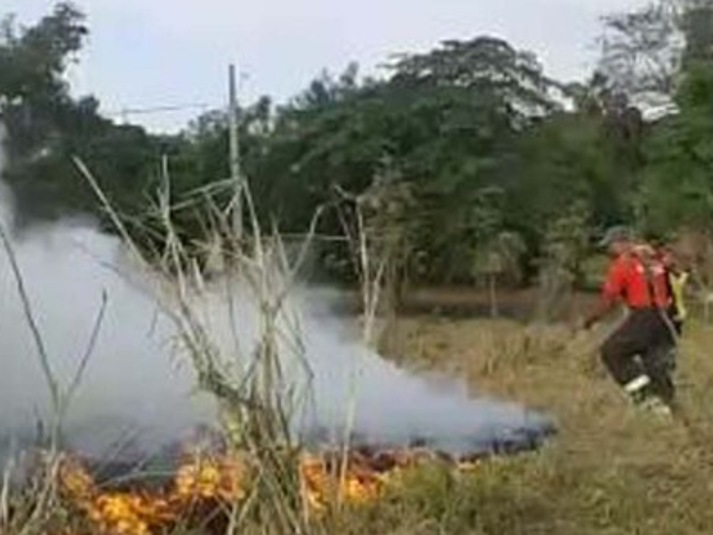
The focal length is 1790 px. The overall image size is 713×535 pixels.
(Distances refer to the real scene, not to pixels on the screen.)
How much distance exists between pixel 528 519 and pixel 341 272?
16.1ft

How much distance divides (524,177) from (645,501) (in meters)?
16.4

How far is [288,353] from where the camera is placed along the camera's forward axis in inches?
197

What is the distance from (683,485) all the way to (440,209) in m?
15.2

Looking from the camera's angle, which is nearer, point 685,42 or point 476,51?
point 476,51

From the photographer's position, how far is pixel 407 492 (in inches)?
296

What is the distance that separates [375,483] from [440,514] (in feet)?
1.37

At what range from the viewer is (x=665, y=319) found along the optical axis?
11.6m

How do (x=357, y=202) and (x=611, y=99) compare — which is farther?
(x=611, y=99)

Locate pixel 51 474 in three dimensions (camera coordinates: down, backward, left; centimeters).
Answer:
(53, -455, 78)

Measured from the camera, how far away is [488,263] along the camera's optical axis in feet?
72.6

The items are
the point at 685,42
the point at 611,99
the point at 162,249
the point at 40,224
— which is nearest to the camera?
the point at 162,249

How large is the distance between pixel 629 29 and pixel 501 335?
25.3m

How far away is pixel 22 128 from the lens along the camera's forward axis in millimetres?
16847

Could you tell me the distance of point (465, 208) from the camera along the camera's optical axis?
23435 mm

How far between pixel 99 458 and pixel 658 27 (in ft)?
116

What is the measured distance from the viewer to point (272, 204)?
15600mm

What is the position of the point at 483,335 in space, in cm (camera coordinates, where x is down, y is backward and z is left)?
(66, -1735, -123)

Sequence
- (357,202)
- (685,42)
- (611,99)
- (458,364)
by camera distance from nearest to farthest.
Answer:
(357,202)
(458,364)
(611,99)
(685,42)

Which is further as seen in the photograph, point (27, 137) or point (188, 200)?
point (27, 137)

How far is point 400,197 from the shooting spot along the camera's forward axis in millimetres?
19724

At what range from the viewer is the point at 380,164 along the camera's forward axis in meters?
23.1

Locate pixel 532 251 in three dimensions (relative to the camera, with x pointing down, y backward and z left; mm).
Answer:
(-212, -23718, -2314)
